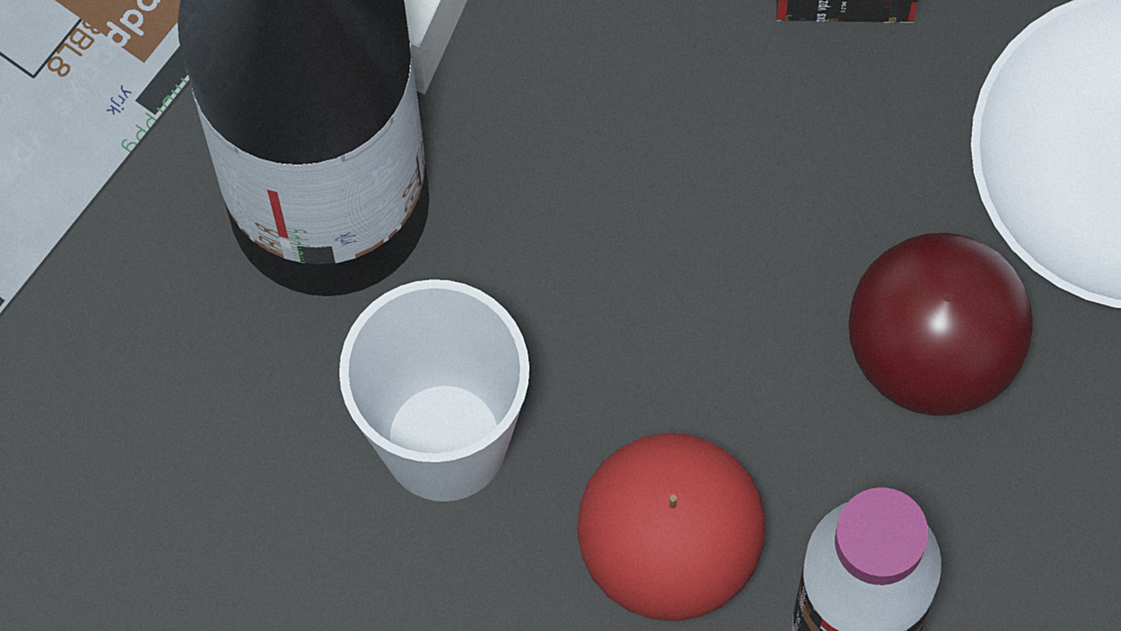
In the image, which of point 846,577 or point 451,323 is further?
point 451,323

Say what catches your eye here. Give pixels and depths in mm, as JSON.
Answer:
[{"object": "cup", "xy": [436, 385], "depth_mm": 1458}, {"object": "ball", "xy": [941, 324], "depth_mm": 1401}]

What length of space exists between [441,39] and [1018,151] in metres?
0.22

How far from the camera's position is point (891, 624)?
132.9 centimetres

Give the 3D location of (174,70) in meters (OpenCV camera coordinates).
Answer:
(-0.237, -0.151, 2.424)

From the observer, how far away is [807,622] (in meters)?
1.38

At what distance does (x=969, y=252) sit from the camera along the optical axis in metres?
1.42

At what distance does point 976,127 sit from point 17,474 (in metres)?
0.38

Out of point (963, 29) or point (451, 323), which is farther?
point (963, 29)

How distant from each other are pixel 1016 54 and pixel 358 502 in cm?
29.6

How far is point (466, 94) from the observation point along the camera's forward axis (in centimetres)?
149.7

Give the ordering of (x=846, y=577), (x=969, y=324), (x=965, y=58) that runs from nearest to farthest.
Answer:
(x=846, y=577)
(x=969, y=324)
(x=965, y=58)

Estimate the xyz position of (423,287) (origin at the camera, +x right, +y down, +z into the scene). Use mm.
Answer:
(-48, -10, 1376)

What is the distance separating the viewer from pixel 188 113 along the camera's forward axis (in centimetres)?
149.6

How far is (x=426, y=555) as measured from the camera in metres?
1.45

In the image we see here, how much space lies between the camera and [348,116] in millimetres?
1300

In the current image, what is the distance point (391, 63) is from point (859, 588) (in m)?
0.23

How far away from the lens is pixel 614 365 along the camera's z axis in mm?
1466
